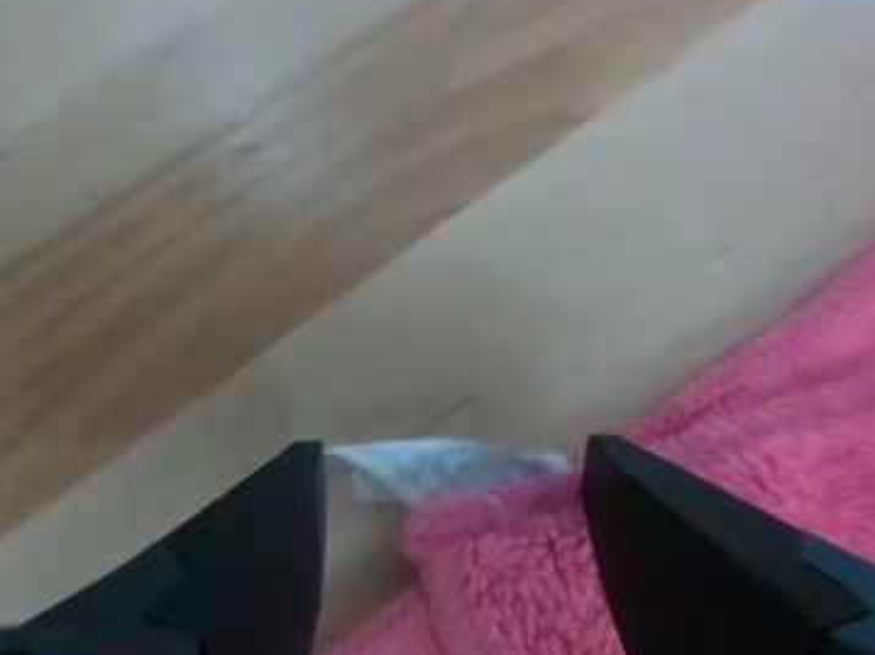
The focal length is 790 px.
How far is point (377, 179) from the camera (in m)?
0.110
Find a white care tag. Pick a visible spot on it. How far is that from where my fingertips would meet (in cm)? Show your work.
Where the fingertips would meet: at (452, 474), depth ≈ 11.0 cm
White care tag: at (416, 470), depth ≈ 11.3 cm
Ahead = object depth - fingertip depth = 11.3 - 11.0 = 0.3 cm
Right of the fingertips ≈ -0.5 cm
Down from the fingertips ≈ 0.0 cm
Total distance = √(ahead² + right² + down²) = √(0.3² + (-0.5)² + 0.0²) = 0.6 cm
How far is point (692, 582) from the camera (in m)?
0.076
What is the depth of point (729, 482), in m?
0.113
